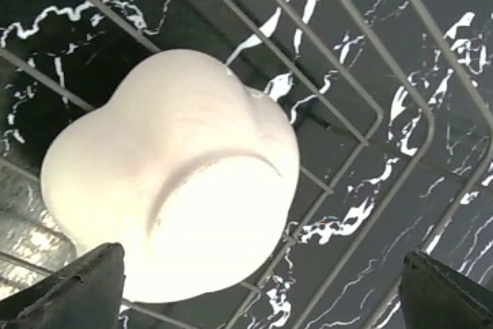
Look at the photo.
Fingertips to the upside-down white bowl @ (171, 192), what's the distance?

3.4 centimeters

